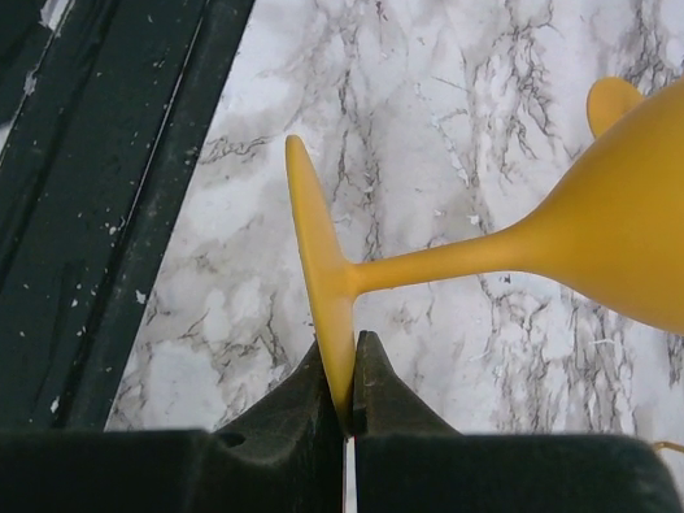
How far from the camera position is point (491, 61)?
0.372 m

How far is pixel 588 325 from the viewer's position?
0.357 meters

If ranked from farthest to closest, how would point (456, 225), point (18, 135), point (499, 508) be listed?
point (456, 225) → point (18, 135) → point (499, 508)

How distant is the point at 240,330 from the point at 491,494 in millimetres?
255

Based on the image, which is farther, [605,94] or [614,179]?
[605,94]

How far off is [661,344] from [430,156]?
0.779ft

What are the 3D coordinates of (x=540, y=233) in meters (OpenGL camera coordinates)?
(0.048, 0.006, -0.122)

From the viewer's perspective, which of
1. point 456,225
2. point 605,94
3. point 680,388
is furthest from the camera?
point 605,94

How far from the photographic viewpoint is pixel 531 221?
12.5 cm

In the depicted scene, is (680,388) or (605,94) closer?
(680,388)

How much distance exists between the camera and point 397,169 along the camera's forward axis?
32.8 centimetres

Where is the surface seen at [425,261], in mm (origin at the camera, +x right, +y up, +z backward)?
(21, -1, -126)

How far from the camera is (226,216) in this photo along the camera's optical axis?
11.21 inches

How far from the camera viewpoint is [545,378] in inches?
13.22

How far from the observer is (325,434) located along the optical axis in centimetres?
7.5

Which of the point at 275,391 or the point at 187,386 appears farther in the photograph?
the point at 187,386

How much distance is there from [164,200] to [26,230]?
6.5 centimetres

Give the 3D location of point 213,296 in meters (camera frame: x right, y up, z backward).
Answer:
(-0.068, -0.022, -0.274)

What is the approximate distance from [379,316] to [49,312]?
6.74 inches

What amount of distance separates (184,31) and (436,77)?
164 mm

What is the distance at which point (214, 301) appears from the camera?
0.273m

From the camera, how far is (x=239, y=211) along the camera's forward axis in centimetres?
28.8

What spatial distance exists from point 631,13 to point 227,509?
0.535m
